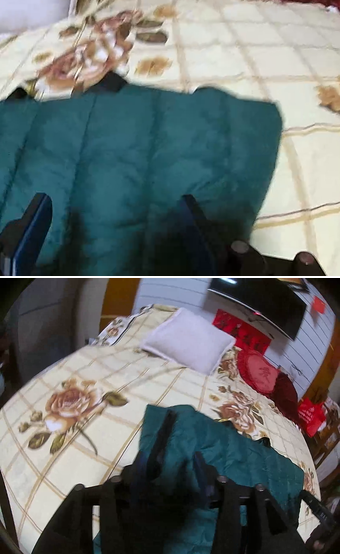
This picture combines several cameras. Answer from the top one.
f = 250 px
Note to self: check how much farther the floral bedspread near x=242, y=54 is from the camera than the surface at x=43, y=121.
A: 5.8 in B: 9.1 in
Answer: A: 5.8 in
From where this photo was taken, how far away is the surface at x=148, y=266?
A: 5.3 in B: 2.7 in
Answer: A: 5.3 in
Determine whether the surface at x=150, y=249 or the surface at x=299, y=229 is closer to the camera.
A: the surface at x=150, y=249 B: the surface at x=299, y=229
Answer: A: the surface at x=150, y=249
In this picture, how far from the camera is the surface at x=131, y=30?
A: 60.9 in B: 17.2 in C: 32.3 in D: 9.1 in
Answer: B: 17.2 in
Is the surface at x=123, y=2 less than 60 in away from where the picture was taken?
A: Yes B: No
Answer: A: Yes
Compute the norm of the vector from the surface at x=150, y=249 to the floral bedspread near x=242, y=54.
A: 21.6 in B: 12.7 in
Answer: B: 12.7 in
